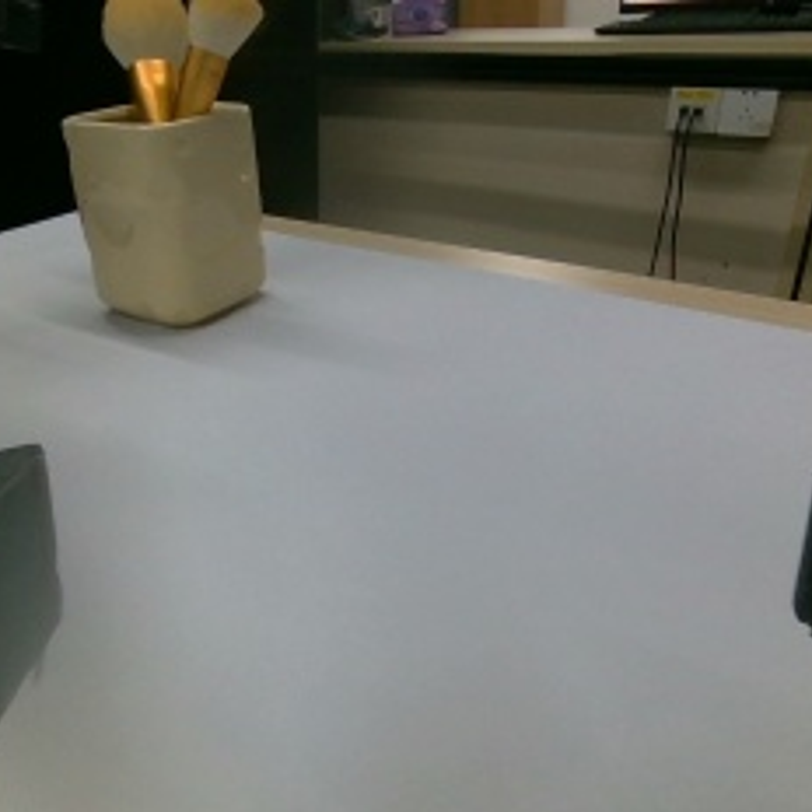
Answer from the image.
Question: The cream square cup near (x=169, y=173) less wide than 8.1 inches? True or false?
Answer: true

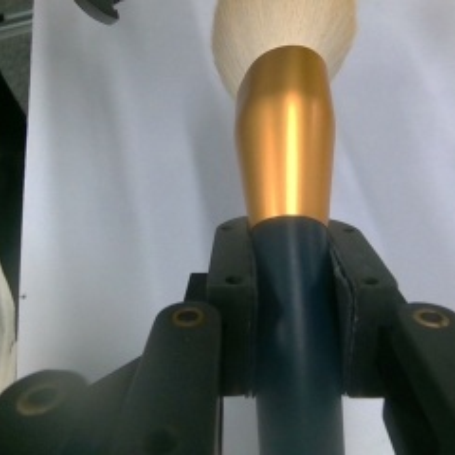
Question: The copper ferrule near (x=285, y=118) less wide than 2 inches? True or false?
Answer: true

